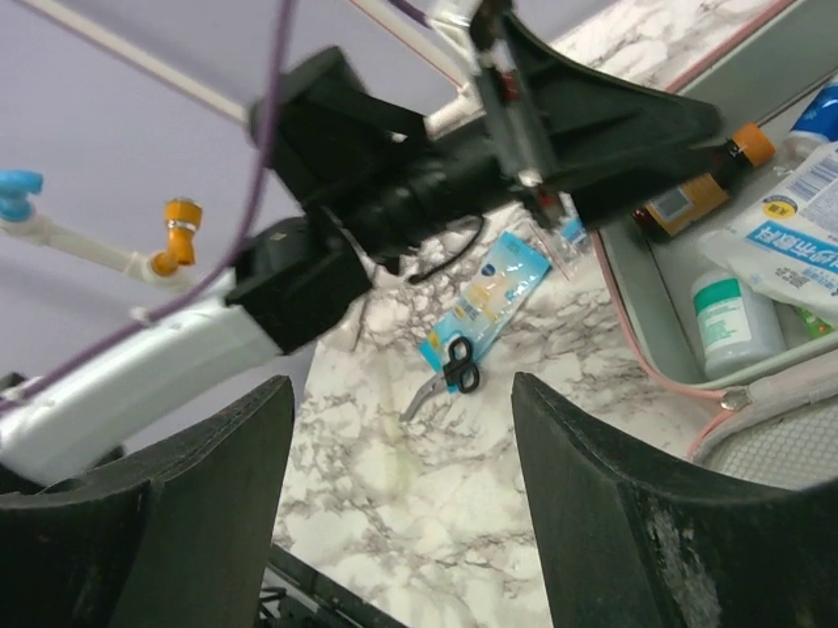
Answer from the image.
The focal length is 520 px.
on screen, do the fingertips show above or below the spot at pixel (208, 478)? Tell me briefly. In the 2D image, the fingertips are above the spot at pixel (208, 478).
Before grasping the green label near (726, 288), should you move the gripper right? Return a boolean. true
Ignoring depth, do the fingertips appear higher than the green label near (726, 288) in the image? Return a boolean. False.
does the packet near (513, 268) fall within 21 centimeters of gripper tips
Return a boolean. false
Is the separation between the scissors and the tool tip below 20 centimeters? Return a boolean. false
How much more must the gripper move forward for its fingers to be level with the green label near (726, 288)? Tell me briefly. The green label near (726, 288): 13.7 centimeters.
